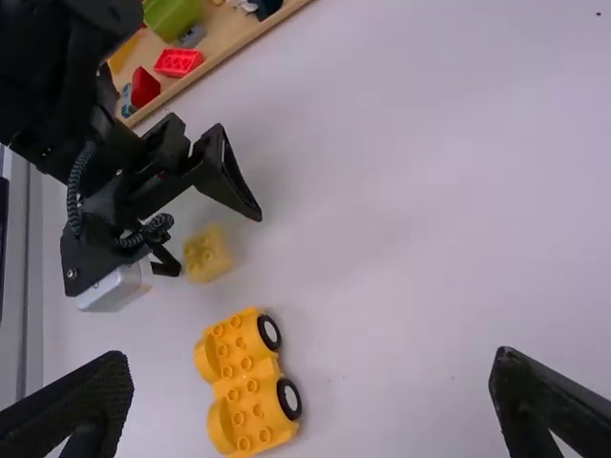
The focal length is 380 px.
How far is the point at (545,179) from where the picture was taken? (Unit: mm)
251 mm
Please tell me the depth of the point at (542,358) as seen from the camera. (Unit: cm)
21.8 cm
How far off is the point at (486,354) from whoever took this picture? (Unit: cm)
23.0 cm
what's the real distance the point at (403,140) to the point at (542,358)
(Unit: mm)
182 mm
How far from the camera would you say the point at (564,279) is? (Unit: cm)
22.8 cm
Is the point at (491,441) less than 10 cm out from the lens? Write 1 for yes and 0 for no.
0
